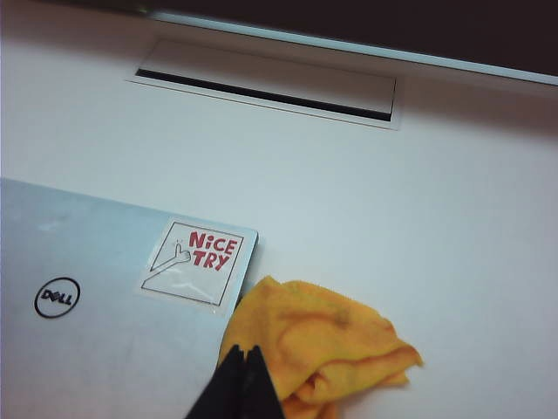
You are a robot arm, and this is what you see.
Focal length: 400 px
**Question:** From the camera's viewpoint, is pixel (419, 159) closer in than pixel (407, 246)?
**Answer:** no

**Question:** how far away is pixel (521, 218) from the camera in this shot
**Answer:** Around 17.7 inches.

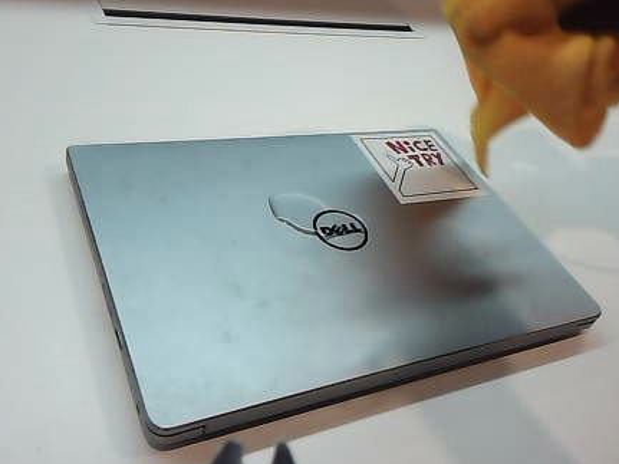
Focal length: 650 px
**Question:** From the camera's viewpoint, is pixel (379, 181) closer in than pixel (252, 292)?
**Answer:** no

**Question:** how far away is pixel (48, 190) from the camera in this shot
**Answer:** Around 17.2 inches.

